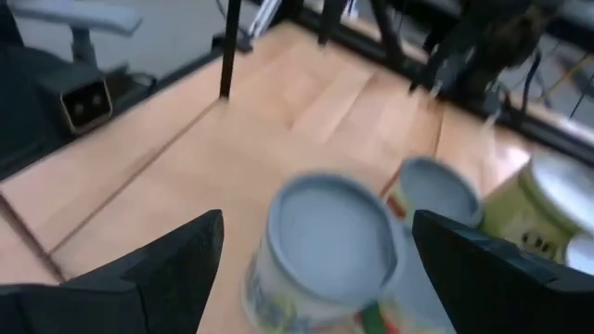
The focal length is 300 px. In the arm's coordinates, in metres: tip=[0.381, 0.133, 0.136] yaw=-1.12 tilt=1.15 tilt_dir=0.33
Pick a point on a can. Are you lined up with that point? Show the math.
Can: pixel (327, 263)
Where the gripper would land if lowered vertically: (300, 257)
Gap right in the image ≈ 0.012 m
Gap up in the image ≈ -0.001 m
Image right, in the arm's axes = (cos(yaw), sin(yaw)) = (cos(-1.12), sin(-1.12)) = (0.436, -0.900)
Image up, in the arm's axes = (-sin(yaw), cos(yaw)) = (0.900, 0.436)
Move = gap right × image right + gap up × image up = 0.012 × (0.436, -0.900) + (-0.001) × (0.900, 0.436) = (0.004, -0.011) m
Target = tip + move = (0.381, 0.133) + (0.004, -0.011) = (0.385, 0.122) m
Distance to move = √(0.004² + (-0.011)²) = 0.012 m
Lined up (within 0.02 m)? 0.012 < 0.02, so yes
